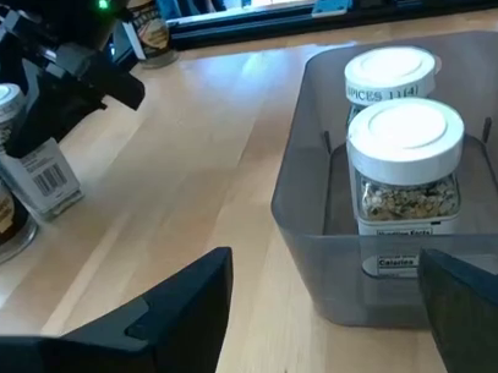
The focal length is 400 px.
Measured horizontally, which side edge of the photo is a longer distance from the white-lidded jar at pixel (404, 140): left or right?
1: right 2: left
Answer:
2
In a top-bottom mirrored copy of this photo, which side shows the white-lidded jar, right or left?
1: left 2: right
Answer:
2
